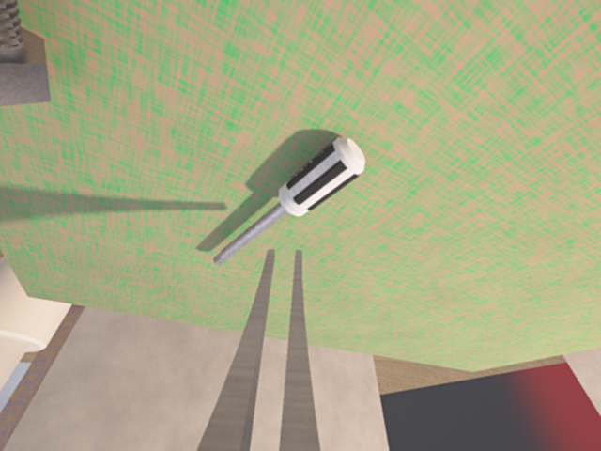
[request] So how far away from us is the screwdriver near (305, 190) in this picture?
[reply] 0.115 meters
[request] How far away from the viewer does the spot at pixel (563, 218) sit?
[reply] 0.157 meters
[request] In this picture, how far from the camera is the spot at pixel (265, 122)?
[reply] 0.109 meters
